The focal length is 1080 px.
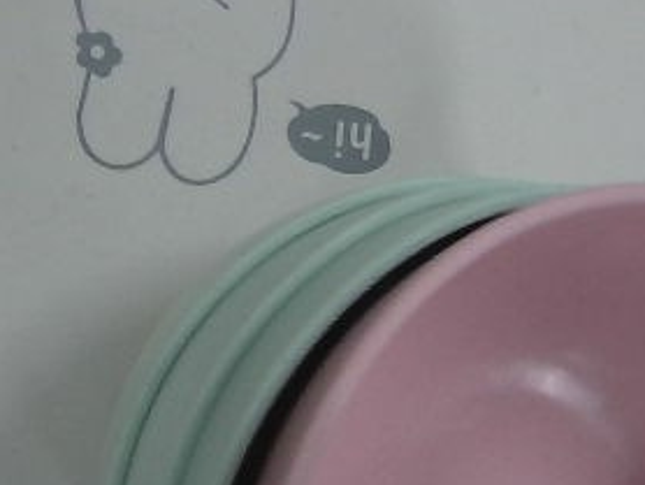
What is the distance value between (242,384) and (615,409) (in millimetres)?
82

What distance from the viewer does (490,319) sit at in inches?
7.79

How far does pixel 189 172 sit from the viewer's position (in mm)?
245

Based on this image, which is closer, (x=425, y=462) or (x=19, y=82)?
(x=425, y=462)

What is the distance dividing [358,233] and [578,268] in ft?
0.127

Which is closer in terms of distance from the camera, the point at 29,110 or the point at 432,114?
the point at 29,110

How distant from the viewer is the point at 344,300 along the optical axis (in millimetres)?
174

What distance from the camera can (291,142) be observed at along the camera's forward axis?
0.840ft

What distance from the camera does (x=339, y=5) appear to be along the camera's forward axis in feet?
0.846

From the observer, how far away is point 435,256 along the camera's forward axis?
0.184 meters

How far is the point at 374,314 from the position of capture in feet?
0.559

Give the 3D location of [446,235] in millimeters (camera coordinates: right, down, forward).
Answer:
(21, -1, 188)

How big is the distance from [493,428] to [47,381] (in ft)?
0.315

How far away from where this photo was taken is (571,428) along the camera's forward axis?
0.217 metres

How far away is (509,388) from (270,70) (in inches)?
3.66

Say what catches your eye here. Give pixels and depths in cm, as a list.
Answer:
- pink bowl [611, 465]: 22.3 cm

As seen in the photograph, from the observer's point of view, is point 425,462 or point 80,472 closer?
point 425,462

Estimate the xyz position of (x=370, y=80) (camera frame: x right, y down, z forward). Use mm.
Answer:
(12, -40, 264)
